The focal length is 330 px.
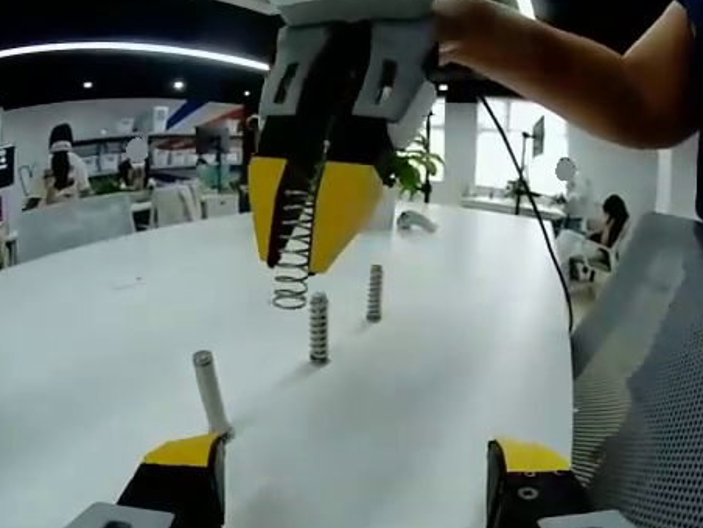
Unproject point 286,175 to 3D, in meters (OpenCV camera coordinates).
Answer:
(-0.028, -0.039, 0.139)

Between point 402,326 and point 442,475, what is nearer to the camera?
point 442,475

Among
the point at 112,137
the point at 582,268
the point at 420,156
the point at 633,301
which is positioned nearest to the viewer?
the point at 633,301

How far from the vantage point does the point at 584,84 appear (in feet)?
0.642

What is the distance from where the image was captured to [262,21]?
2971 mm

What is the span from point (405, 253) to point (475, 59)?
0.491 m

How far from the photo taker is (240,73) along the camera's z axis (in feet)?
14.404

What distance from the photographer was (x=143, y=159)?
143.80 inches

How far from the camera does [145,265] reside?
21.93 inches

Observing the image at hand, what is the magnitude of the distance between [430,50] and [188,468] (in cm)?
18.5

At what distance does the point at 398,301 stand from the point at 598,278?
3642 millimetres

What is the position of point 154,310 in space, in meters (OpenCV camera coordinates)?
(-0.245, 0.053, 0.354)

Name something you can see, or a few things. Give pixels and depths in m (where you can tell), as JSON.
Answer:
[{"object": "spring", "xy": [290, 249]}, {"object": "bare pin", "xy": [207, 390], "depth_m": 0.155}]

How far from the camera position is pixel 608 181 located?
11.146ft

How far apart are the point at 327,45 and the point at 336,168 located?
0.073 metres

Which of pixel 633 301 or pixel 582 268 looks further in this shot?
pixel 582 268

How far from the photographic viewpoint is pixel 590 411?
204 mm

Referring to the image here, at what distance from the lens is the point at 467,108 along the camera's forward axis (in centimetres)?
471.4
